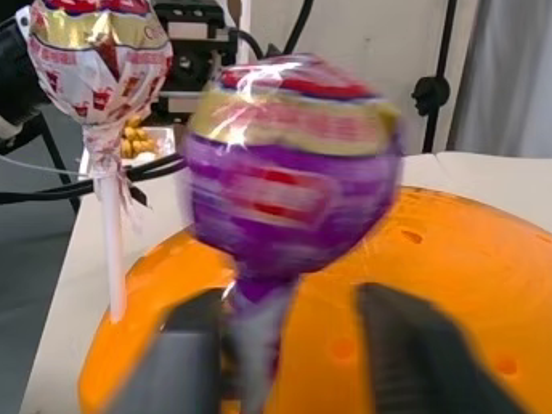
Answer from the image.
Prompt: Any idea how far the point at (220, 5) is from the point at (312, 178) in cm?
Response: Around 25.3 centimetres, point to point.

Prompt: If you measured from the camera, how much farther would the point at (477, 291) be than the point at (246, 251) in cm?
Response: My estimate is 7.1 centimetres.

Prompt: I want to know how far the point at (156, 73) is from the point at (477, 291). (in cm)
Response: I'd say 12.2 centimetres.

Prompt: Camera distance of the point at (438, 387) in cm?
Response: 7.2 centimetres or so.

